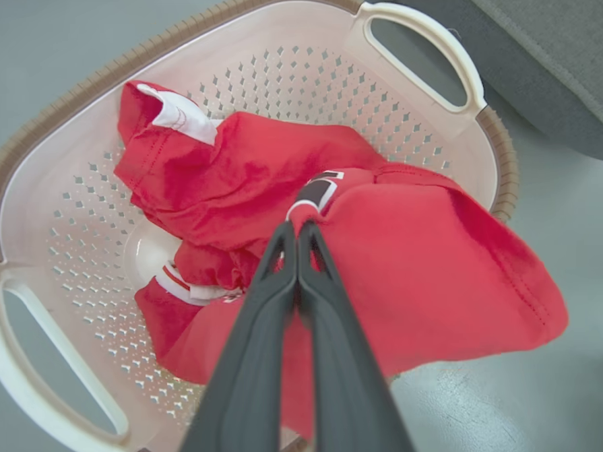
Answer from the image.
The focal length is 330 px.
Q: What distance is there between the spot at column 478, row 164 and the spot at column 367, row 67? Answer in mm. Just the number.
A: 109
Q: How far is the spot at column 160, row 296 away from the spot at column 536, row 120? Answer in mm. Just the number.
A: 378
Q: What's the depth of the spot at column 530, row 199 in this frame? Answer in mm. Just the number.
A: 362
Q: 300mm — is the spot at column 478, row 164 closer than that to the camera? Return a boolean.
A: true
